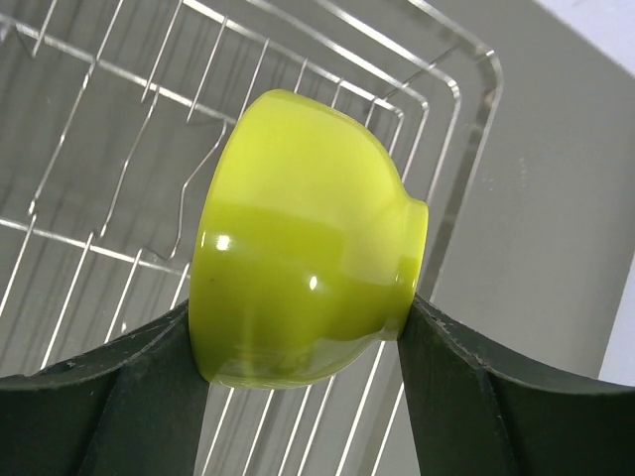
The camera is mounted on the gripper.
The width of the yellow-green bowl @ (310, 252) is 6 centimetres.
